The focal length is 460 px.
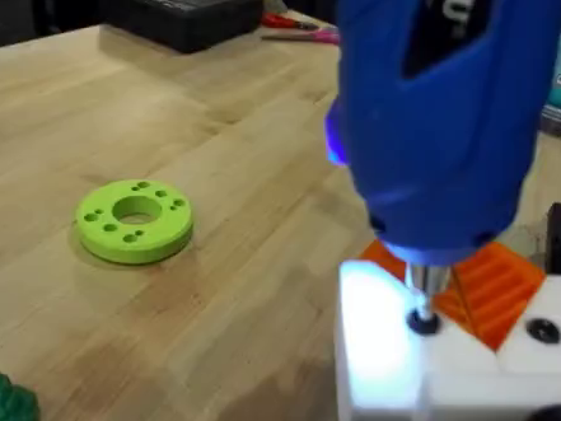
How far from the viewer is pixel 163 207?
15.57 inches

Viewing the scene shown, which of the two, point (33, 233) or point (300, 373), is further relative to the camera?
point (33, 233)

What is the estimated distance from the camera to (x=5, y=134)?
1.565ft

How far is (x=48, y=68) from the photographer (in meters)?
0.600

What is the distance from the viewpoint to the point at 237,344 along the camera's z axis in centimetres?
32.6

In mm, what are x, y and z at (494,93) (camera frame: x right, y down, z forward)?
(38, -21, 80)

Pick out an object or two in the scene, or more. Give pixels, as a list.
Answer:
- holder (450, 358)

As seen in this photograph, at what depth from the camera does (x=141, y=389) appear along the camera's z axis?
11.46 inches

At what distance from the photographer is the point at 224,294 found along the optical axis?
1.179ft

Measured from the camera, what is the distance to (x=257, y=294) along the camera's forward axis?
36.4cm

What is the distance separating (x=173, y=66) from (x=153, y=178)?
27.4 cm

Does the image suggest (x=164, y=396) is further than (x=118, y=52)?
No

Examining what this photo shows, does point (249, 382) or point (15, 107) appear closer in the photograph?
point (249, 382)

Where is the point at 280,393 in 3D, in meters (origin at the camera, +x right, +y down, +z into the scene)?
(0.000, 0.119, 0.302)

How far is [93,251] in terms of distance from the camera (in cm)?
36.3

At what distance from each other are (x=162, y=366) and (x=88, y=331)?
56 millimetres

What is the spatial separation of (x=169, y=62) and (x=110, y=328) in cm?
45.8

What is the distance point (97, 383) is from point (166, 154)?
0.262 m
